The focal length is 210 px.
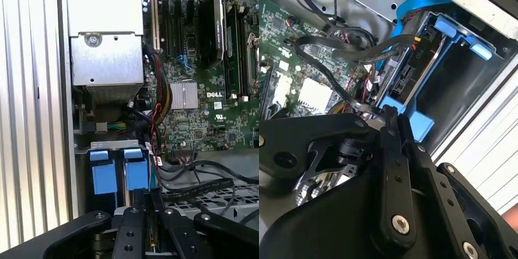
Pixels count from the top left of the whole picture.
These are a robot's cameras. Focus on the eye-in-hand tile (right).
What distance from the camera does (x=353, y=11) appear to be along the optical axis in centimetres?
28.4

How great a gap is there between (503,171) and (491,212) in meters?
0.351

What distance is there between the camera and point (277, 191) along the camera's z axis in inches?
2.68

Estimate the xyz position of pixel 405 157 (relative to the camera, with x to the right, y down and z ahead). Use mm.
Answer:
(8, 13, 102)

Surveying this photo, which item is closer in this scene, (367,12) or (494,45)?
(494,45)

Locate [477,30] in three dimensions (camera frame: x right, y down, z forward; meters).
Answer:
(0.065, -0.072, 0.154)

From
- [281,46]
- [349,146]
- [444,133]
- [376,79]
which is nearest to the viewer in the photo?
[349,146]

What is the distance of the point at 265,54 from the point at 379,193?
1.083 feet

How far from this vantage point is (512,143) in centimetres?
36.9

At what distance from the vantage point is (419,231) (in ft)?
0.246

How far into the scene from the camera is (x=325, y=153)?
10.3cm

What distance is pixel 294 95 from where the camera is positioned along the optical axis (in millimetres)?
344

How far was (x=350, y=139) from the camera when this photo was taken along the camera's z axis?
0.345ft

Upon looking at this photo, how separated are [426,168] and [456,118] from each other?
0.102m

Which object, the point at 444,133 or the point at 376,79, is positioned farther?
the point at 376,79

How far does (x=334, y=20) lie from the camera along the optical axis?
281mm

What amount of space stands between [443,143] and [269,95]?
299mm
